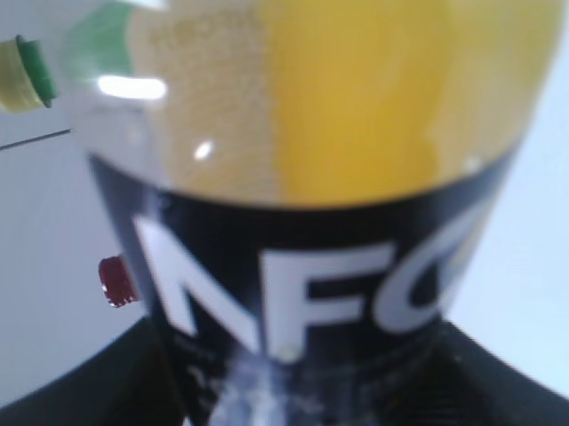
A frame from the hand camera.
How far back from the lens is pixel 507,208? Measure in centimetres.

About 26.9 centimetres.

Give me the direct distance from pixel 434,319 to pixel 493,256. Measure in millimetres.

About 221 millimetres, straight-line.

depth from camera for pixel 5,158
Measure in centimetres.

The camera is 50.3 centimetres from pixel 5,158.

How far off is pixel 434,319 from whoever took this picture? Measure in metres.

It's about 0.097 metres away.

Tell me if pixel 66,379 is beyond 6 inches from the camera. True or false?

false

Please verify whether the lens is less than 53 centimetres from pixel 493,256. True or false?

true

